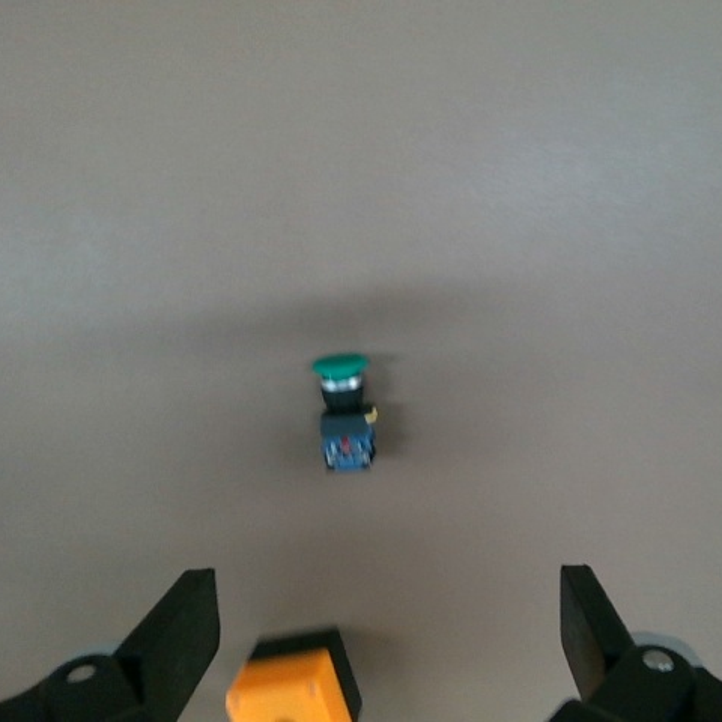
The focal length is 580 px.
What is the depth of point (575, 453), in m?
0.419
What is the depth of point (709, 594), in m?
0.434
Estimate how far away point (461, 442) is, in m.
0.425
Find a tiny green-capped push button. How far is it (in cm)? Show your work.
Location: (339, 367)
Opposite edges: (313, 367), (364, 367)
Apparent size = 364 - 313 = 51 px
Real size ≈ 3.7 cm
Depth = focal length × real size / apparent size = 580 × 3.7 / 51 = 42.1 cm
